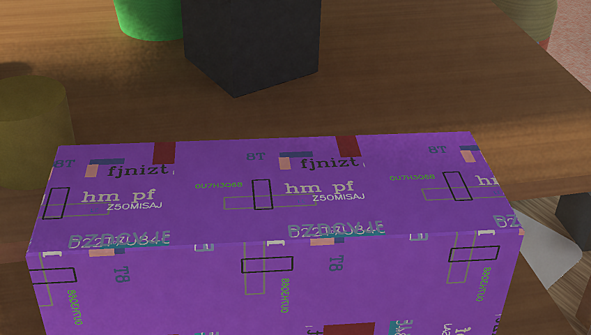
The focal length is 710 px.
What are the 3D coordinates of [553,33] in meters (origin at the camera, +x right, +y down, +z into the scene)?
(0.885, -0.460, 2.416)

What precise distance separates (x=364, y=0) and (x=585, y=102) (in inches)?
7.16

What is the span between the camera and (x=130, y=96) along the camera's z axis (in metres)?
0.40

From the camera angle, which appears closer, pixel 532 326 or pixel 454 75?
pixel 454 75

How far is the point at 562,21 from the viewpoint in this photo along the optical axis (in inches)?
98.17

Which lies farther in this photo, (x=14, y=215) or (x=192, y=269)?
(x=14, y=215)

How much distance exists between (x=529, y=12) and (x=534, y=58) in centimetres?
11.8

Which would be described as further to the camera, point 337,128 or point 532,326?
point 532,326

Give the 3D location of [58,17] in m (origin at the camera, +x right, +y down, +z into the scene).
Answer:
(-0.161, -0.102, 0.479)

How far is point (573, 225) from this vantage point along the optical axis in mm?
545

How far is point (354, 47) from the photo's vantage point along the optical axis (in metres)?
0.45

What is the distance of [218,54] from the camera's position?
1.289ft

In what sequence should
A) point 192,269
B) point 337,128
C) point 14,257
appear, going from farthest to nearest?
1. point 337,128
2. point 14,257
3. point 192,269

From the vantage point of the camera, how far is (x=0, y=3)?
0.49 meters

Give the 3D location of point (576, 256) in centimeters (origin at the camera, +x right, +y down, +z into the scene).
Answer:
(21.2, 6.7, 53.1)

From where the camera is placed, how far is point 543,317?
0.47 metres

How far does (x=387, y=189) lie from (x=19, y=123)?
16.5cm

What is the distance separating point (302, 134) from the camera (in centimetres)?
37.0

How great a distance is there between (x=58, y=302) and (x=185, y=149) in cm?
7.0

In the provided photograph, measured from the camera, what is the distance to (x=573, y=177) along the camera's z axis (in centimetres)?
34.6

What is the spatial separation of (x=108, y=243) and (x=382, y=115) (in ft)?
0.67

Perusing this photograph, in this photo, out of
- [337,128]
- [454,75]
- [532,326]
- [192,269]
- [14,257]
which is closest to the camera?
[192,269]

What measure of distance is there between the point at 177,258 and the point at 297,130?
0.534 feet
